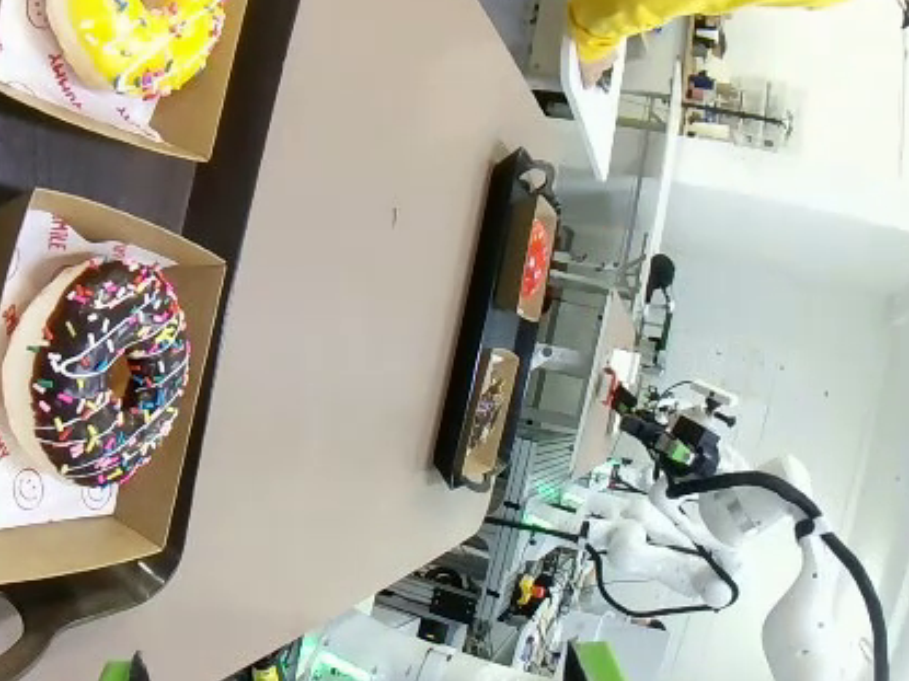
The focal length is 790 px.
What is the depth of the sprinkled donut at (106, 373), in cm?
31.1
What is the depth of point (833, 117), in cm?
387.7
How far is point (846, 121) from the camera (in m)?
3.839
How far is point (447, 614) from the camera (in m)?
2.654
